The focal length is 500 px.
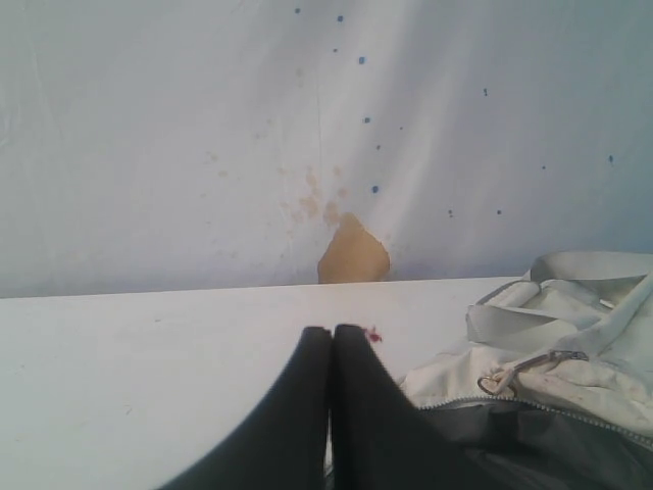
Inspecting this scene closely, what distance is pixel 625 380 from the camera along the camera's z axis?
333 mm

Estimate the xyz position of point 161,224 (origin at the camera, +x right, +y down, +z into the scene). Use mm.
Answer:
(-259, 2, 800)

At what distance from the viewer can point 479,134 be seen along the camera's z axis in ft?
2.426

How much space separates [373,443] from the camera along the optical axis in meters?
0.071

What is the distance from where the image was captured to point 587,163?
747mm

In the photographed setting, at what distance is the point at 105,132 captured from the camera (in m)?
0.754

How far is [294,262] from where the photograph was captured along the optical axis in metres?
0.811

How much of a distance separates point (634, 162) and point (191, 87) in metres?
0.656

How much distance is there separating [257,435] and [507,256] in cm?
78.3

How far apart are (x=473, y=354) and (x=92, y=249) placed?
635 mm

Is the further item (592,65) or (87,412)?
(592,65)

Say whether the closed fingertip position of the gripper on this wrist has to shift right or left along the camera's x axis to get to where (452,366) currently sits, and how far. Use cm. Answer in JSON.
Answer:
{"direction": "right", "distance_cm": 11.1}

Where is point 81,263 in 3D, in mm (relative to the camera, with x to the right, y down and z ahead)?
(-397, 67, 825)

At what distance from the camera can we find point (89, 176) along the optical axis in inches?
30.57

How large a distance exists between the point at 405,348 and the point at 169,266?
0.431 meters

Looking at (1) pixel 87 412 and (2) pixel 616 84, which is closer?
(1) pixel 87 412

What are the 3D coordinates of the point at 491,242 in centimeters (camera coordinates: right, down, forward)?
(26.1, 3.1, 78.9)

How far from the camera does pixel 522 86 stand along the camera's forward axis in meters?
0.715

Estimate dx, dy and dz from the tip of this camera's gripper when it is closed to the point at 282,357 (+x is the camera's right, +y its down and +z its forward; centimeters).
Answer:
(-5.1, 12.4, 46.1)

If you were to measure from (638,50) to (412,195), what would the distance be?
1.179 feet

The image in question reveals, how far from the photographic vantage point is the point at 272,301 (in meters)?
0.730

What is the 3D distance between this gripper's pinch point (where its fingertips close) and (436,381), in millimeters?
352

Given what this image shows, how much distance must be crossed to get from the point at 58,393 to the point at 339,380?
0.555m

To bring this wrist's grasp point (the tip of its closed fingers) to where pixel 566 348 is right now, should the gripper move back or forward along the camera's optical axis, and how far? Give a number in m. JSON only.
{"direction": "forward", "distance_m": 0.262}
